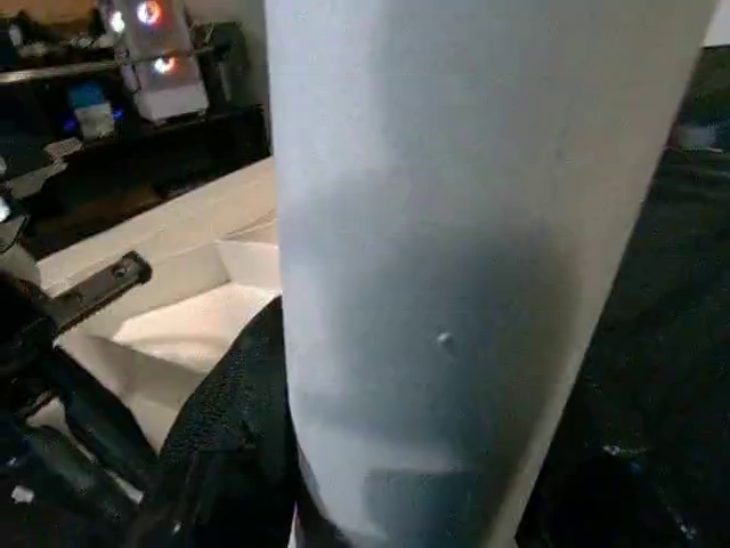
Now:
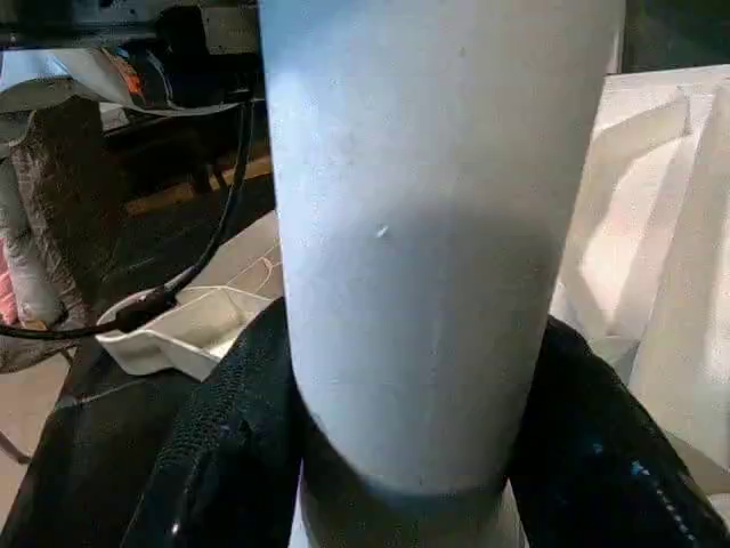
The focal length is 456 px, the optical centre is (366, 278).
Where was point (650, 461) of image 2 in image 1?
on the gripper
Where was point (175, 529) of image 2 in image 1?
on the gripper
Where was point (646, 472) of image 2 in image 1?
on the gripper
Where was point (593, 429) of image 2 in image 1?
on the gripper
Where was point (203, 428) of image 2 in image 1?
on the gripper
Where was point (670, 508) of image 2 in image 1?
on the gripper
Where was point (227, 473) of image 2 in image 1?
on the gripper
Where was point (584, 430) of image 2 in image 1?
on the gripper
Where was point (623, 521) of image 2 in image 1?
on the gripper
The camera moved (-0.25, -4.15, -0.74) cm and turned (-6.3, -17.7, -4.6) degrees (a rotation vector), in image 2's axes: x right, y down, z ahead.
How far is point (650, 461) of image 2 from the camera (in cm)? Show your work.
Same point in image 1: it moves with the camera, so can't triangulate
Depth by eye: about 6.1 cm
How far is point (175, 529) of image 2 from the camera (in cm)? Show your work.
Same point in image 1: it moves with the camera, so can't triangulate
Depth by eye: about 5.4 cm
